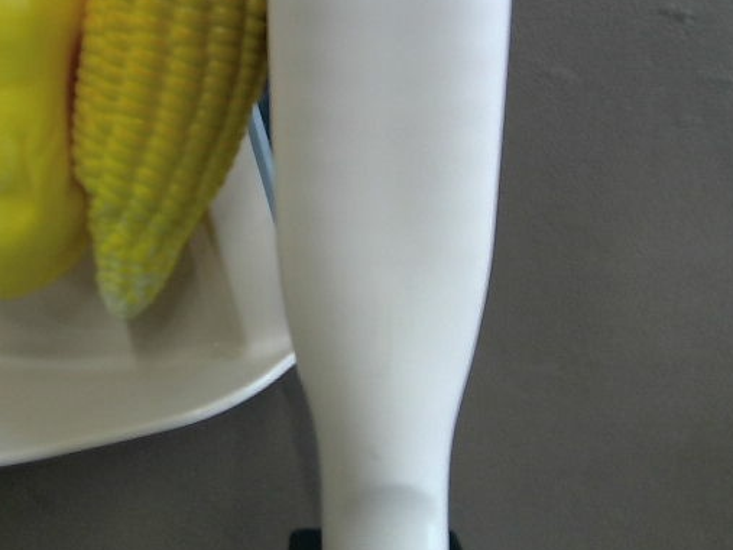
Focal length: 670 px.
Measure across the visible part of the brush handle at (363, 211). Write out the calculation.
Real span ~ 3.2 cm
Opposite edges: (278, 211), (495, 211)
Span in pixels = 495 - 278 = 217 px
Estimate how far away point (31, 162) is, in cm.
14.8
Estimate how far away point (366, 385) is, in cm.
9.9
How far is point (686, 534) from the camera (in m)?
0.190
